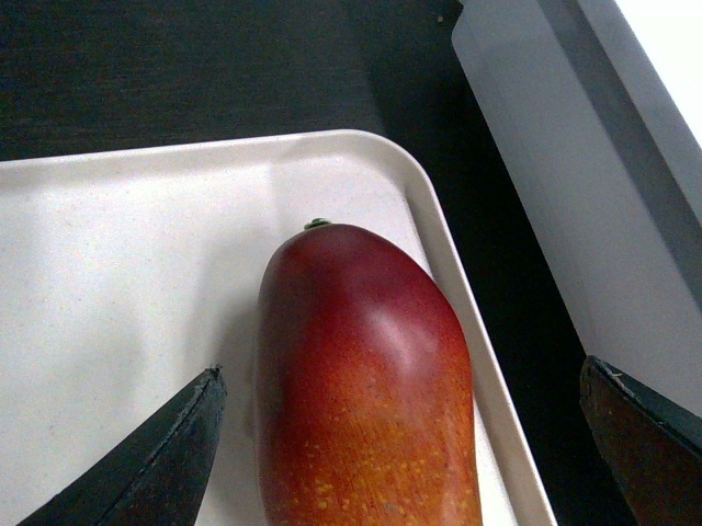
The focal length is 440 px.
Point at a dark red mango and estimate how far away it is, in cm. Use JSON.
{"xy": [368, 384], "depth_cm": 10.2}
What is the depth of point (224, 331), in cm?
15.9
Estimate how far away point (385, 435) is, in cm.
9.9
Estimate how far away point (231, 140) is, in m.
0.18
